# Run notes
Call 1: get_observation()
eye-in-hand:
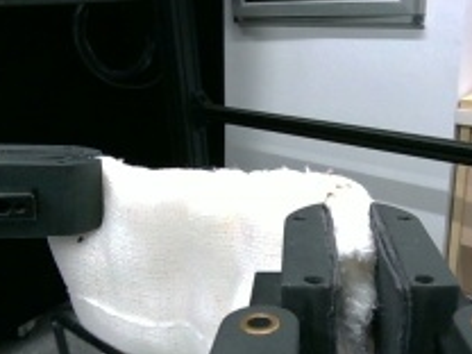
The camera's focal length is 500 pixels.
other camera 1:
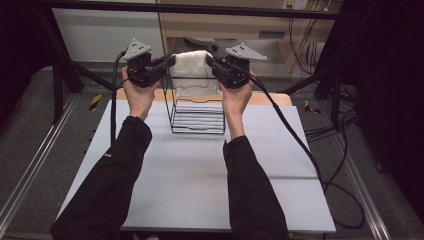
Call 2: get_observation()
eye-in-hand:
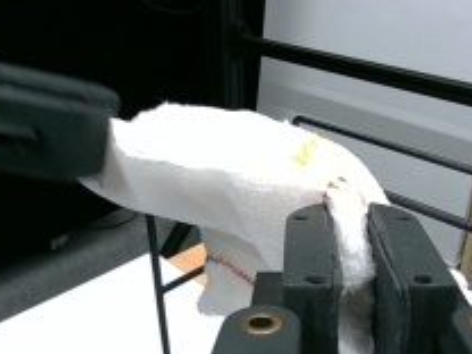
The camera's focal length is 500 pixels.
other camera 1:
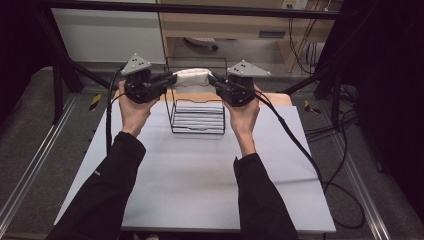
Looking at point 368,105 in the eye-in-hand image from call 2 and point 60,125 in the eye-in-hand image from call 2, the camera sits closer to point 60,125 in the eye-in-hand image from call 2.
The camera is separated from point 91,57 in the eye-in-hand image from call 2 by 1.4 m.
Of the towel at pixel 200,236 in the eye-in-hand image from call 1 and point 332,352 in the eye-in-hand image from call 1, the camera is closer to point 332,352 in the eye-in-hand image from call 1.
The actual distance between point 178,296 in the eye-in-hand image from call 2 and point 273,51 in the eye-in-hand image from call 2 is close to 1.0 m.
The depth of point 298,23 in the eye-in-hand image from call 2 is 1.6 m.
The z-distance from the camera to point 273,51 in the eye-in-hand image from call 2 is 1.4 m.
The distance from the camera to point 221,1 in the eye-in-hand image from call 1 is 1.5 m.
